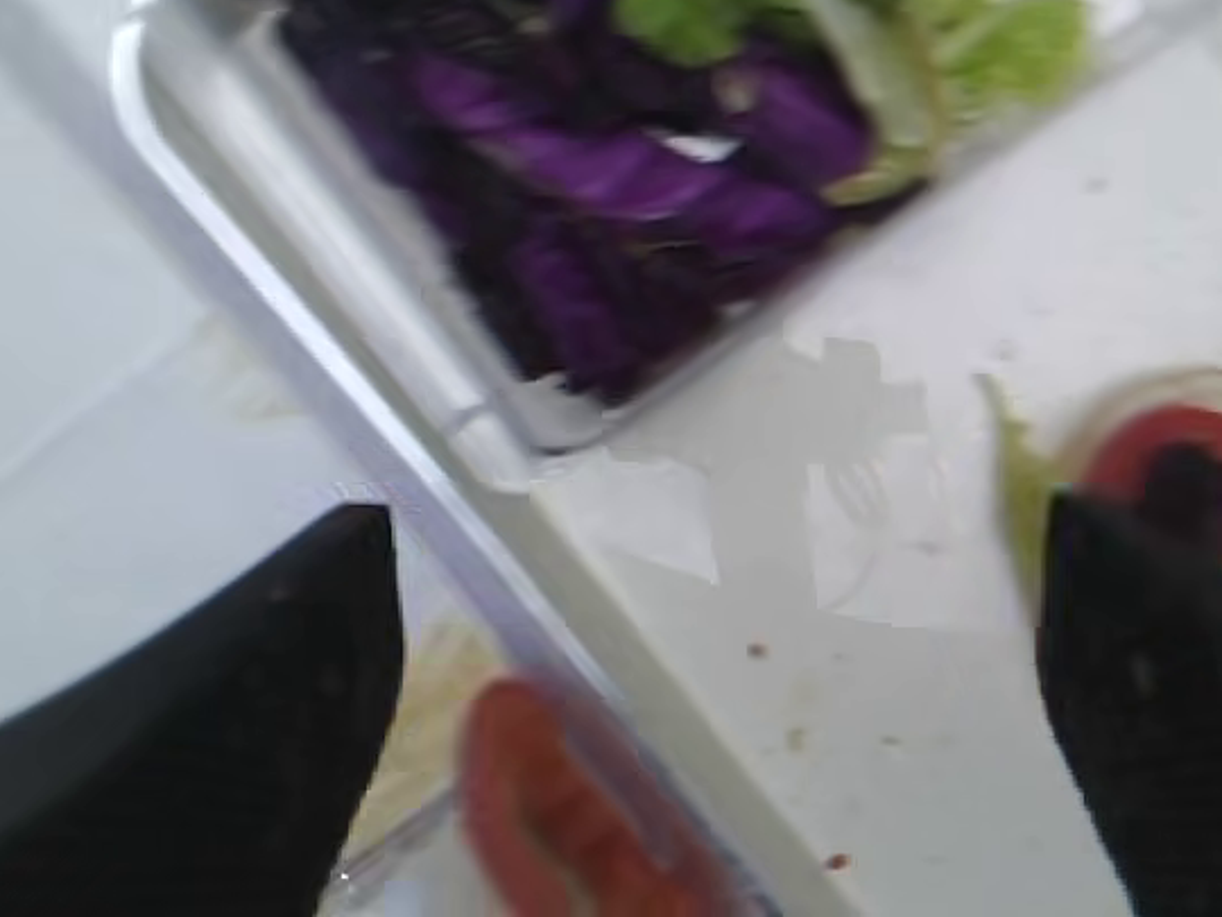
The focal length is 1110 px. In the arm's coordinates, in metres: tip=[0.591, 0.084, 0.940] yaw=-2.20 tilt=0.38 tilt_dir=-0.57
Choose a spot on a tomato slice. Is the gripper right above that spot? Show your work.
Tomato slice: at (526, 791)
Where the gripper would land: (727, 438)
Gap right in the picture ≈ -0.045 m
Gap up in the picture ≈ -0.074 m
Picture right, in the arm's axes = (cos(yaw), sin(yaw)) = (cos(-2.20), sin(-2.20)) = (-0.589, -0.808)
Picture up, in the arm's axes = (-sin(yaw), cos(yaw)) = (0.808, -0.589)
Move = gap right × picture right + gap up × picture up = -0.045 × (-0.589, -0.808) + (-0.074) × (0.808, -0.589) = (-0.033, 0.080) m
New position = tip + move = (0.591, 0.084) + (-0.033, 0.080) = (0.558, 0.164) m
Length of the move = √((-0.033)² + 0.080²) = 0.087 m
Lined up (within 0.02 m)? 0.087 ≥ 0.02, so no
